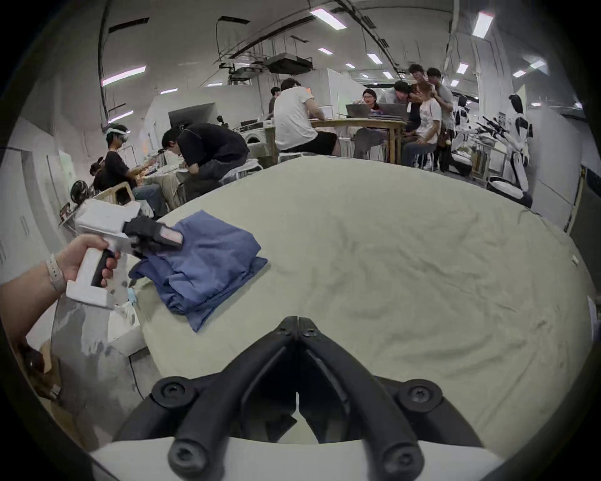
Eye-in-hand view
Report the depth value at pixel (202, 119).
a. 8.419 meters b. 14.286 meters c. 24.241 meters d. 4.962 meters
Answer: d.
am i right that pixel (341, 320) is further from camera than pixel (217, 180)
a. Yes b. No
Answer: b.
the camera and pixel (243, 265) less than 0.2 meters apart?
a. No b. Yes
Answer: a.
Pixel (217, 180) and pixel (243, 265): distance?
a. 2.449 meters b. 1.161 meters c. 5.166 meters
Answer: b.
